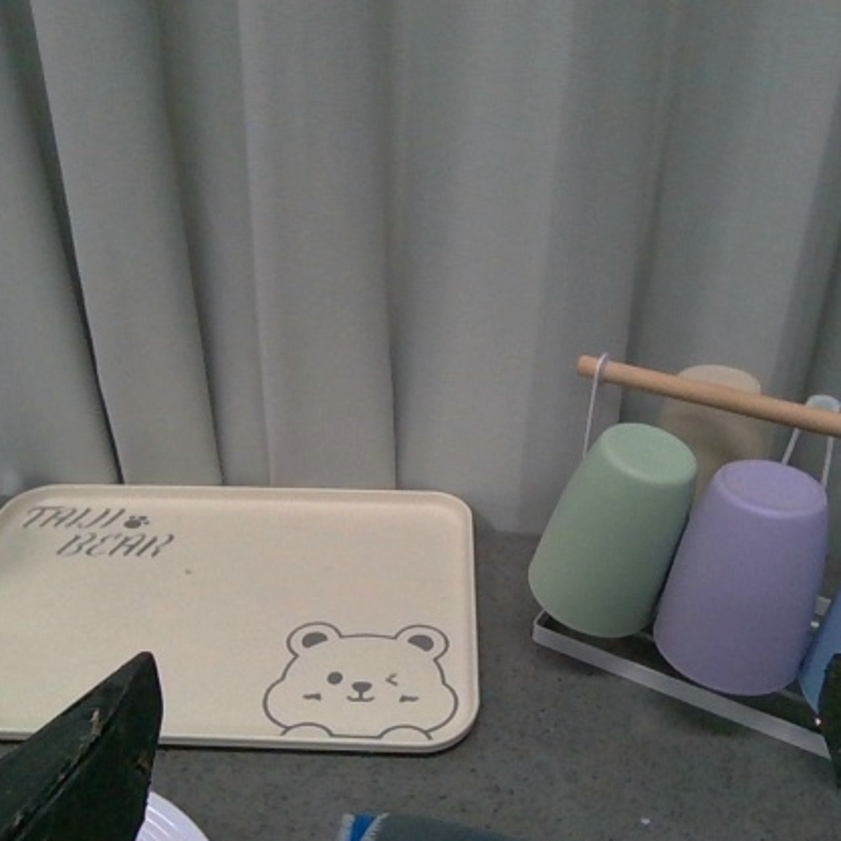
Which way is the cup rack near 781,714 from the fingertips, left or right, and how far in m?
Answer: right by 0.203 meters
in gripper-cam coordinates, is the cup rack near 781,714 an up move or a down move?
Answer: down
